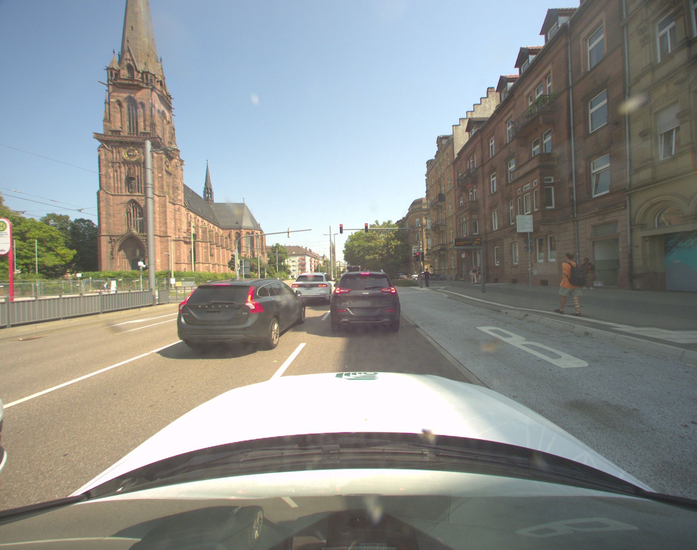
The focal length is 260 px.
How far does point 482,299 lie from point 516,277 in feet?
40.7

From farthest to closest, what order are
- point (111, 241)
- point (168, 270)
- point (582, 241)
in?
point (111, 241) → point (168, 270) → point (582, 241)

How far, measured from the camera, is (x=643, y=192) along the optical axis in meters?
12.1

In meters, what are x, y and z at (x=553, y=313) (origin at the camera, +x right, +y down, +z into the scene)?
(5.71, 1.12, 7.43)

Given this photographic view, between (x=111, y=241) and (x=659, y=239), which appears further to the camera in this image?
(x=111, y=241)

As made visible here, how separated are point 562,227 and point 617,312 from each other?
1151cm

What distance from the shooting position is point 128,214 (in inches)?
2281

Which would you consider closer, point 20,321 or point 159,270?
point 20,321

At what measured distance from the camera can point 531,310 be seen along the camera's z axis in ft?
26.7

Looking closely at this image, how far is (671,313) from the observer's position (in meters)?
7.05

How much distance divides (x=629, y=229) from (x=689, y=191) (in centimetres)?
255

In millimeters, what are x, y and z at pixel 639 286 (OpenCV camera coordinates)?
(13499, 631, 12330)

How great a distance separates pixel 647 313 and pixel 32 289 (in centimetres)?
6338

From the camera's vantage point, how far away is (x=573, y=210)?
15.8 m

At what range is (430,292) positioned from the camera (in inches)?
685

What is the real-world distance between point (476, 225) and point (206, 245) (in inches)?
2620

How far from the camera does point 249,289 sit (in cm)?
508

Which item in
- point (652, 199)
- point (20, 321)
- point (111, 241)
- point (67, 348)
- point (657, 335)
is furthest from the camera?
point (111, 241)

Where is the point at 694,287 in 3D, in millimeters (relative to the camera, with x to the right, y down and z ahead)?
(14431, 595, 11023)

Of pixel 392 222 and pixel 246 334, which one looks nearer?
pixel 246 334

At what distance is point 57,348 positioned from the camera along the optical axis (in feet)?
20.6

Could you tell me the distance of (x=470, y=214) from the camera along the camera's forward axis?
2785 centimetres

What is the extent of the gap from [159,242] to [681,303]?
7342 centimetres
